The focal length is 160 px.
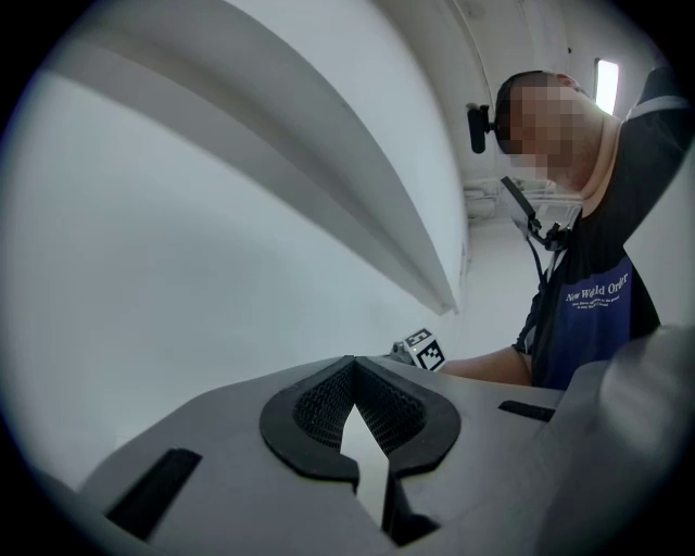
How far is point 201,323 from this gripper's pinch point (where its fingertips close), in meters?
0.298

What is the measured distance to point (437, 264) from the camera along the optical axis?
841mm

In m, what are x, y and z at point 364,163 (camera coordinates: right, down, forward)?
(0.037, -0.292, 0.371)

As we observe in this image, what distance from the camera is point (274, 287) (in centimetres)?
33.8

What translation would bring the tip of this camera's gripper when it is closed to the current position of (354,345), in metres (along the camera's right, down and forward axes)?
(0.009, 0.196, 0.458)

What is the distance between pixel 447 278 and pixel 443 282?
10.7 centimetres

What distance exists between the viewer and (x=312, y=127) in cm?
29.6

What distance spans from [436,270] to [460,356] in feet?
6.755

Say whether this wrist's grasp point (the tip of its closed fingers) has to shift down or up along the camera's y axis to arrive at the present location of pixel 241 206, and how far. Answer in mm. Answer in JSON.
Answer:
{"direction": "up", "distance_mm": 189}

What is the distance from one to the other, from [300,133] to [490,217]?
10.831 ft

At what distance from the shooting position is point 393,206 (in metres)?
0.511

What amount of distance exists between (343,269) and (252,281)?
27.1 centimetres

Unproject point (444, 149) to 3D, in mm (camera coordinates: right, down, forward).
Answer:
(707, -957, 940)

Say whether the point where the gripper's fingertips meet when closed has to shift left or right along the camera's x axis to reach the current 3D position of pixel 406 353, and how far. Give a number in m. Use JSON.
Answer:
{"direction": "right", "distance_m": 0.103}

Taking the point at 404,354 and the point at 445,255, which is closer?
the point at 404,354

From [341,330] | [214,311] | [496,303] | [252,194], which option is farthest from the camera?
[496,303]

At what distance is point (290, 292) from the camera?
369 millimetres

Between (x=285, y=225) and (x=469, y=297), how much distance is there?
113.51 inches

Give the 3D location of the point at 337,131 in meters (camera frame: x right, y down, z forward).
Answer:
(-0.029, -0.327, 0.297)

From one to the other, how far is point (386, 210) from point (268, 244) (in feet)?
1.331

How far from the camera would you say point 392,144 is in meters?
0.347

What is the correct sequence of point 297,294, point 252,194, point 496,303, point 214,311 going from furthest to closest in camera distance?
point 496,303 → point 297,294 → point 252,194 → point 214,311

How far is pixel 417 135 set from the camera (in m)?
0.499

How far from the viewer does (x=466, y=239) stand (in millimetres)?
2146

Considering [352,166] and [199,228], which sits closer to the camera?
[199,228]

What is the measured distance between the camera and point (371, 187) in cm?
45.3

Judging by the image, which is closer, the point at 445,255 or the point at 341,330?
the point at 341,330
